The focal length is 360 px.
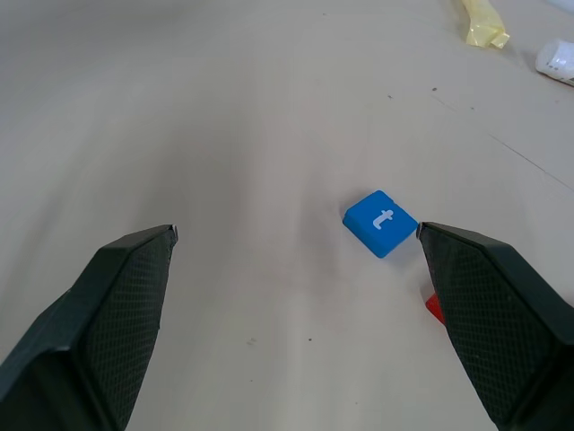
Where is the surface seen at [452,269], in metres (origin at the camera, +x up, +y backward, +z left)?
(-0.014, -0.086, -0.042)

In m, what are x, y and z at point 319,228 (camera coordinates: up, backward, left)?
(-0.008, -0.193, -0.021)

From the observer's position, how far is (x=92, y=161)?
0.657ft

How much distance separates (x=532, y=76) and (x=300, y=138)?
262 millimetres

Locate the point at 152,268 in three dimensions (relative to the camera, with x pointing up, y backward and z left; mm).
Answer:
(-13, -85, 31)

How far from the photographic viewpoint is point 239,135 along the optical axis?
0.227 metres

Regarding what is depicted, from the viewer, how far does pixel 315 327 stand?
16.1 centimetres

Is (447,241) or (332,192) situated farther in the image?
(332,192)

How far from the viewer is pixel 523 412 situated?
0.205ft

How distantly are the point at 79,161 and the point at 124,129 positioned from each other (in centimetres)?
3.4

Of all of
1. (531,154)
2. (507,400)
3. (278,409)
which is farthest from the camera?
(531,154)

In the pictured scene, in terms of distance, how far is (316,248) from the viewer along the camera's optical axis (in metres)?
0.185

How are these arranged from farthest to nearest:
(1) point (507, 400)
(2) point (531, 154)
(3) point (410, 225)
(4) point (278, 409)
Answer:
(2) point (531, 154) > (3) point (410, 225) > (4) point (278, 409) > (1) point (507, 400)

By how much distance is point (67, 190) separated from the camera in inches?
7.32

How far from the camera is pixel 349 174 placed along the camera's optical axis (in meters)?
0.220

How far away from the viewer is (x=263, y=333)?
15.5cm

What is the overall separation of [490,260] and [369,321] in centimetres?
10.3

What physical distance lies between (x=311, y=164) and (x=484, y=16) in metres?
0.308

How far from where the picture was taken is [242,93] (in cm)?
25.3

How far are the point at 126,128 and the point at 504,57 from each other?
1.182 ft

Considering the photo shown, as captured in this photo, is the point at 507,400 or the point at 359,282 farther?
the point at 359,282

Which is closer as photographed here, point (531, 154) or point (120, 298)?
point (120, 298)

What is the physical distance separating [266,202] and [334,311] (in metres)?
0.069
